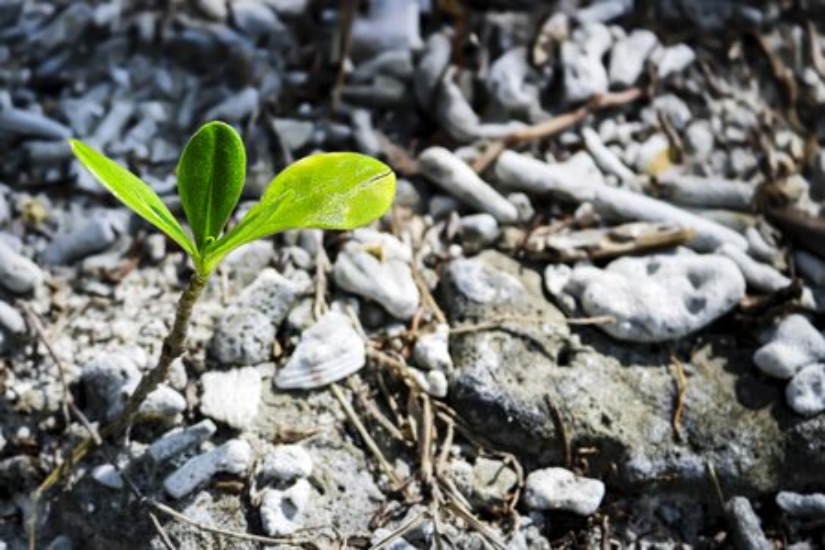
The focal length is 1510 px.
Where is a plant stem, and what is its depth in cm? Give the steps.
Pixel: (164, 360)
Opposite edges: (114, 435), (208, 275)
Apparent span = √((208 - 114)² + (435 - 275)²) = 186 px
Physical span ≈ 5.6 cm
Depth = focal length · physical span / apparent span = 1510 · 5.6 / 186 = 45.5 cm
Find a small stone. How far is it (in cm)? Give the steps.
Pixel: (659, 294)
Opposite edges: (572, 294), (743, 288)
Apparent span = √((743 - 572)² + (294 - 288)²) = 171 px
Physical span ≈ 6.2 cm
Depth = focal length · physical span / apparent span = 1510 · 6.2 / 171 = 54.7 cm
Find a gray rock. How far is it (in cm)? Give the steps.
Pixel: (613, 395)
Opposite edges: (440, 303), (818, 475)
Apparent span = √((818 - 440)² + (475 - 303)²) = 415 px
Physical span ≈ 14.7 cm
Depth = focal length · physical span / apparent span = 1510 · 14.7 / 415 = 53.5 cm
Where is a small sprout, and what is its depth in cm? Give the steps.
Pixel: (222, 187)
Opposite edges: (76, 154), (391, 195)
Apparent span = √((391 - 76)² + (195 - 154)²) = 318 px
Physical span ≈ 9.2 cm
Depth = focal length · physical span / apparent span = 1510 · 9.2 / 318 = 43.7 cm
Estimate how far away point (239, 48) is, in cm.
63.3
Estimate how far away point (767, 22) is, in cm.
68.3
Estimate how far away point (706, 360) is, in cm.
55.1
